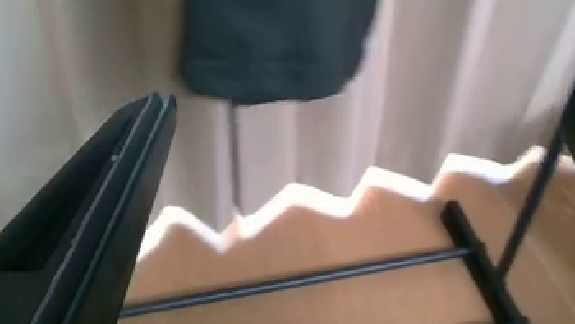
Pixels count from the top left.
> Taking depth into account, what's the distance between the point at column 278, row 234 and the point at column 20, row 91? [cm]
51.2
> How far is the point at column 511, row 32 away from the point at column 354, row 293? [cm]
55.6
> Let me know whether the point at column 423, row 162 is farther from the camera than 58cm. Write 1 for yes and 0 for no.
1
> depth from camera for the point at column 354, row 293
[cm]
96.7
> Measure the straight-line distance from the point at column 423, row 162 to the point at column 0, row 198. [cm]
78.7
